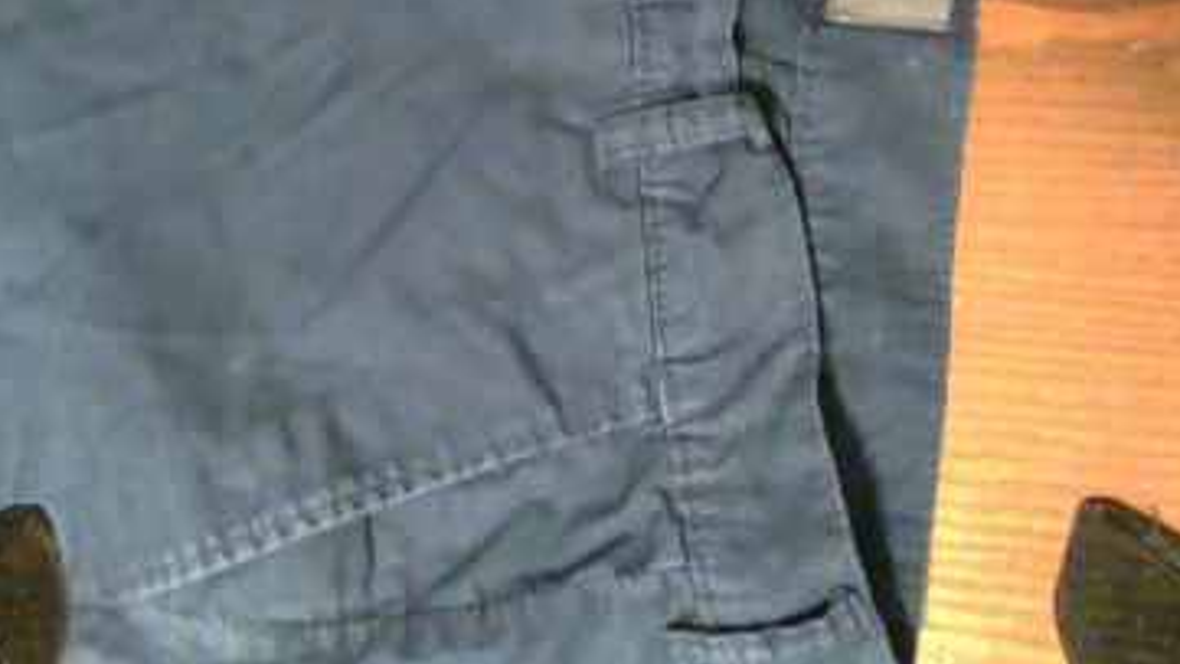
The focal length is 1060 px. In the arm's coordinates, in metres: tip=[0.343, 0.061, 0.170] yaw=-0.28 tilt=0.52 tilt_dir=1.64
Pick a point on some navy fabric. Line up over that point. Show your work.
Navy fabric: at (204, 158)
Where the gripper would land: (690, 380)
Offset right in the picture ≈ -0.136 m
Offset up in the picture ≈ 0.059 m
Picture right, in the arm's axes = (cos(yaw), sin(yaw)) = (cos(-0.28), sin(-0.28)) = (0.961, -0.276)
Picture up, in the arm's axes = (-sin(yaw), cos(yaw)) = (0.276, 0.961)
Move = offset right * picture right + offset up * picture up = -0.136 * (0.961, -0.276) + 0.059 * (0.276, 0.961) = (-0.114, 0.094) m
New position = tip + move = (0.343, 0.061) + (-0.114, 0.094) = (0.229, 0.155) m
Distance to move = sqrt((-0.114)^2 + 0.094^2) = 0.148 m
Lined up to begin with (within 0.02 m)? 0.148 >= 0.02, so no
